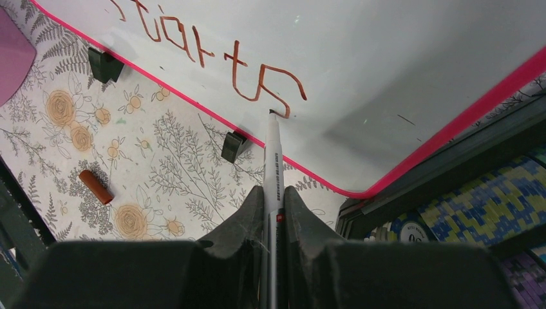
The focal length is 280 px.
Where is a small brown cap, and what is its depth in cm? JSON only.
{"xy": [96, 187], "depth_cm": 29.5}
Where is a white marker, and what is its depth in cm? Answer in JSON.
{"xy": [273, 161], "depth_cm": 14.2}
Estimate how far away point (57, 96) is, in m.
0.302
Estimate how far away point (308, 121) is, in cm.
17.0
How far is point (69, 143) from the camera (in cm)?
30.6
